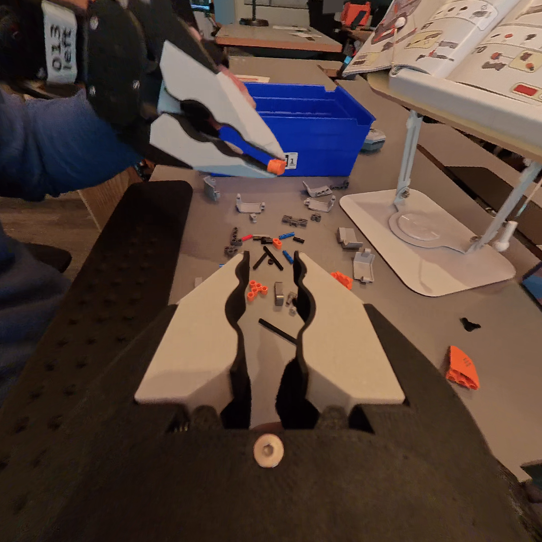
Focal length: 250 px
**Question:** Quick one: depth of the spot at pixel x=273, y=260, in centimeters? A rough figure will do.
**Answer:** Maybe 32 centimeters.

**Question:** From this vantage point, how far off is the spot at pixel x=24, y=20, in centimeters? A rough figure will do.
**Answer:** That's 14 centimeters.

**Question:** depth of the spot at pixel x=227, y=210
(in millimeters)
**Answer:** Approximately 397 millimeters.

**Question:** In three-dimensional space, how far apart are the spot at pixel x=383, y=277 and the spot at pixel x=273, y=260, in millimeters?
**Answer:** Looks like 140 millimeters.

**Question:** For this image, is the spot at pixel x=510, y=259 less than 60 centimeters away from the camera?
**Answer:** Yes.

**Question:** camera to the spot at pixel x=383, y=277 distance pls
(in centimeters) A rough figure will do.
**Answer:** It's about 32 centimeters away.

